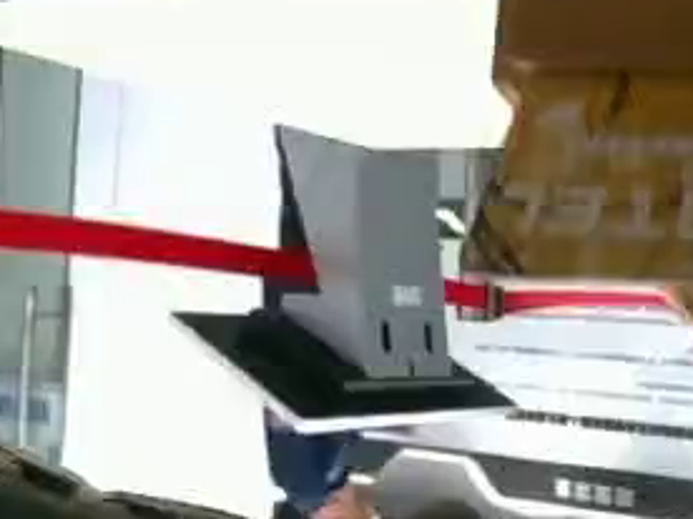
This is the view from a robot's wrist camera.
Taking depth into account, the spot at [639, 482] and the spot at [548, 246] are 804 cm apart.
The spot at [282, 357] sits 161 cm from the camera.
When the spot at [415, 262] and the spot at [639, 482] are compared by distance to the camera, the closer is the spot at [415, 262].
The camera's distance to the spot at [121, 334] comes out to 376 cm.
